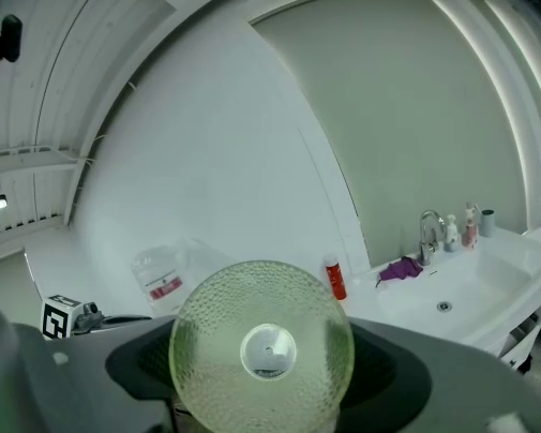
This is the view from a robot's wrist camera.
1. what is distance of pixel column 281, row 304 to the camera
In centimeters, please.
9.0 centimeters.
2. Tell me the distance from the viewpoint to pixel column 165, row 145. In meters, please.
0.912 meters.
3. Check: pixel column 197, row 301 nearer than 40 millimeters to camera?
No.
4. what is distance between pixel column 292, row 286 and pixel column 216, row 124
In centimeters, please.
95.3 centimeters.
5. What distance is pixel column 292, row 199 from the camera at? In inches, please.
30.0 inches.
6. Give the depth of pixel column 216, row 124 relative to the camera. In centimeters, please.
81.2 centimeters.
